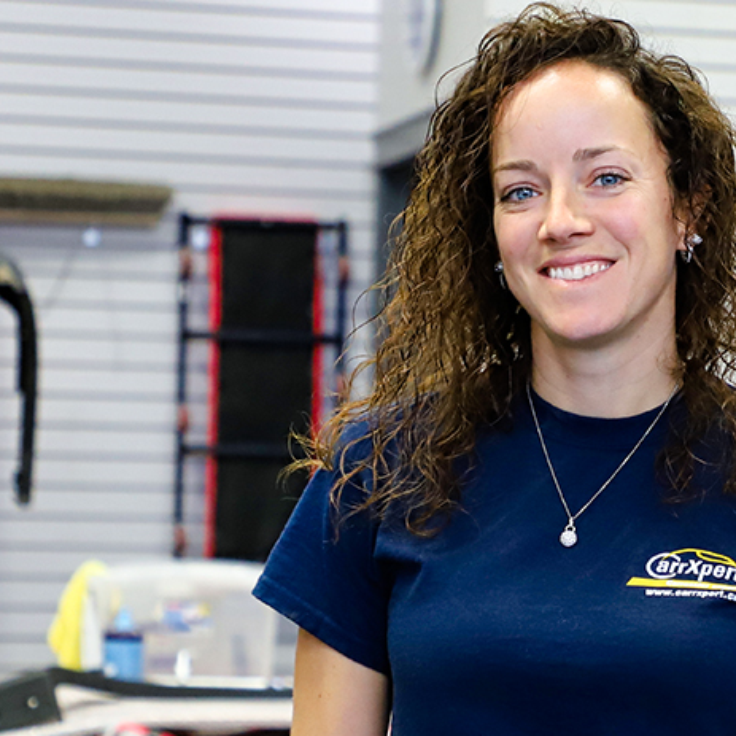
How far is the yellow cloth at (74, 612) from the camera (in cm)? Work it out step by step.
Endpoints: (89, 560), (60, 667)
Actual span: about 33.7 cm
Span in pixels = sqrt((89 - 60)^2 + (667 - 560)^2) = 111 px
Focal length: about 1480 px
Distance from the camera = focal length * actual span / span in pixels = 1480 * 33.7 / 111 = 449.3 cm
